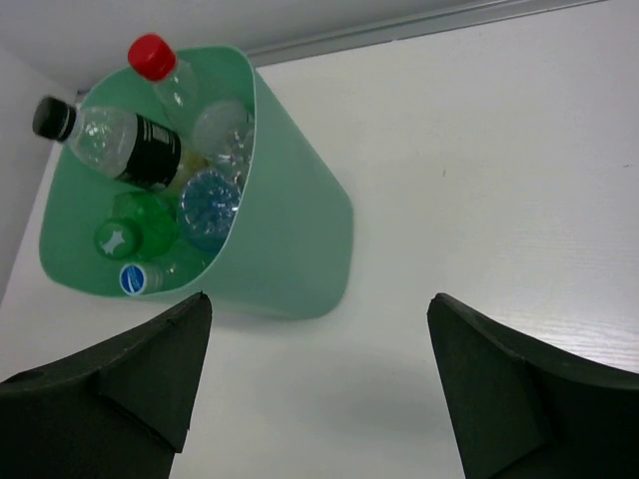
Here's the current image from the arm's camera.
**From this photo, how wide is the green cap? Answer in cm. A rough figure will do.**
It's about 3 centimetres across.

**When you look at this picture and think about how far things are from the camera, which would you say is nearer, the bin or the green cap?**
Closer: the green cap

**Tell me the distance from the viewpoint to the green bottle located at [141, 230]. Answer in cm. A rough figure will do.**
30 centimetres or so.

